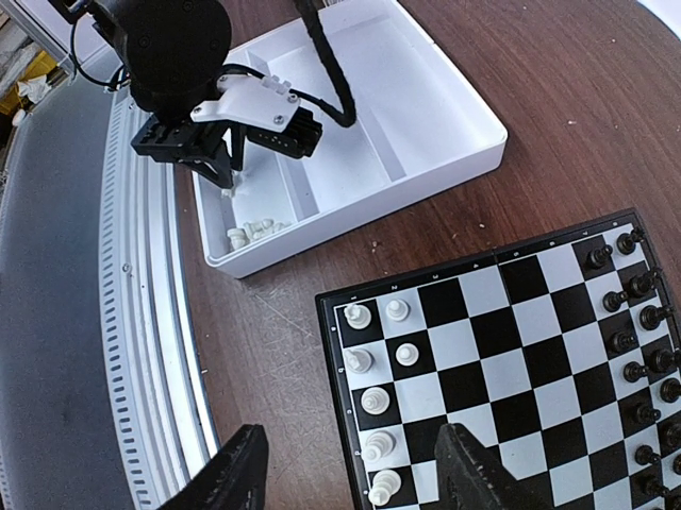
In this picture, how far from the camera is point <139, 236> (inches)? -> Depth: 14.3 in.
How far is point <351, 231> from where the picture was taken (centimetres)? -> It's roughly 30.7 cm from the lens.
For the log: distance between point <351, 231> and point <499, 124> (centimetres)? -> About 15.3 cm, straight-line.
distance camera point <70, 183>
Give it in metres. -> Maybe 0.442 m.
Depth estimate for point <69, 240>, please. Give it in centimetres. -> Looks like 39.9 cm.
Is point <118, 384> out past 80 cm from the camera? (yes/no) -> no
